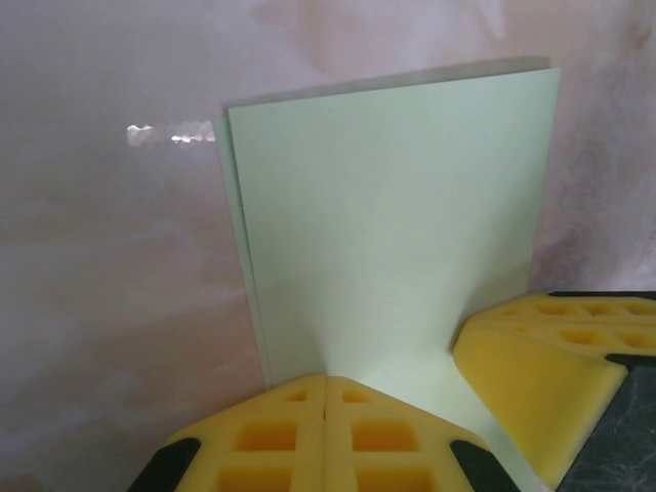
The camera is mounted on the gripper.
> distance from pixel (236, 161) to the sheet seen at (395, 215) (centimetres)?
4.0 cm
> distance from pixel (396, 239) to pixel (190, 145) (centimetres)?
5.1 cm
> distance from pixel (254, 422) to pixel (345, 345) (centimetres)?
2.9 cm
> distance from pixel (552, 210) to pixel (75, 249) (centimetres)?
13.5 cm
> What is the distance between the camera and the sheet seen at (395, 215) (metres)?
0.090 m
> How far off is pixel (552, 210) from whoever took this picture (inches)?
5.2 in
